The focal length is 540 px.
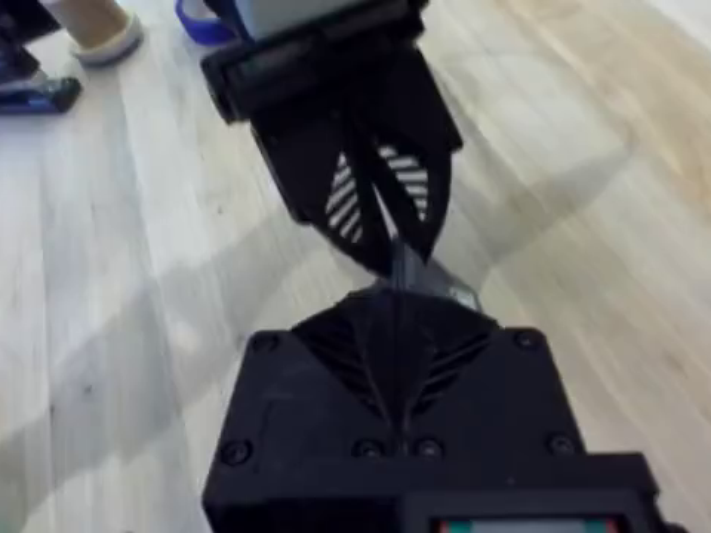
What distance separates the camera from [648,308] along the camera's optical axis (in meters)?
0.311

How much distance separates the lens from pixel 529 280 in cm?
34.1

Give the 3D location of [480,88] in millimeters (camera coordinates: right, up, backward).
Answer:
(102, 146, -435)

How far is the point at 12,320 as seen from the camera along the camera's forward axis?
44.4 cm

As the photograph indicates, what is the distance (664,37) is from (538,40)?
0.317ft

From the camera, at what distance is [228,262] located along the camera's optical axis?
1.361 feet

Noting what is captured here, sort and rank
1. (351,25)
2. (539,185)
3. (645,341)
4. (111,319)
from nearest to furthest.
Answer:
(351,25), (645,341), (539,185), (111,319)

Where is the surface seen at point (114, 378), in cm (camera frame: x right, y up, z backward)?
(-16.7, -7.8, -39.1)

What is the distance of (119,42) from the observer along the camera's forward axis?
575mm

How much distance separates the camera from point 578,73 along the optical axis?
1.359 feet

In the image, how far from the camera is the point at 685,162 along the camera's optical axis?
0.351 meters

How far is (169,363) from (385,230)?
0.203 m

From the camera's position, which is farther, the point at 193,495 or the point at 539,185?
the point at 539,185

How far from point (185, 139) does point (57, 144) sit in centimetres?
14.4

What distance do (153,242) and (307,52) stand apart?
272 millimetres

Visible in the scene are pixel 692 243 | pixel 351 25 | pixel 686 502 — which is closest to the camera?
pixel 351 25

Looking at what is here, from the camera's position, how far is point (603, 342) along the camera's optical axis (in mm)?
308

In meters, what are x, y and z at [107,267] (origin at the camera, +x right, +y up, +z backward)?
(-0.196, 0.000, -0.445)

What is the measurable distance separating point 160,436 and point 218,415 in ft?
0.132

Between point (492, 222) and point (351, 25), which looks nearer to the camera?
point (351, 25)

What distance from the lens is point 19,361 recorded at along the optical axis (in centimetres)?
42.2

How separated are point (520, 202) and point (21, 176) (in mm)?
461

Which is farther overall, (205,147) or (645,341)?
(205,147)
